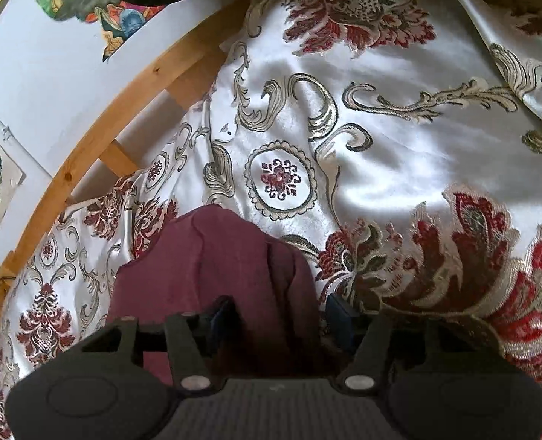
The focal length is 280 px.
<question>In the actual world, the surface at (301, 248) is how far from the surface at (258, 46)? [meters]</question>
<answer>~0.241 m</answer>
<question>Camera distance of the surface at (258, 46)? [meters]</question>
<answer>Estimated at 0.280 m.</answer>
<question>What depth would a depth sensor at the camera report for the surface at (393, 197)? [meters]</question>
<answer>I'd estimate 0.129 m.</answer>
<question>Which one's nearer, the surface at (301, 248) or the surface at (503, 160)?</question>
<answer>the surface at (503, 160)</answer>
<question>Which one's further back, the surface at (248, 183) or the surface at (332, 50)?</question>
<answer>The surface at (248, 183) sits farther back.</answer>
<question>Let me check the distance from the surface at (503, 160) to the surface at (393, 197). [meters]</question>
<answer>Around 0.060 m, point to point.</answer>
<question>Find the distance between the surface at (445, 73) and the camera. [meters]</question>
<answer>About 0.149 m from the camera.</answer>
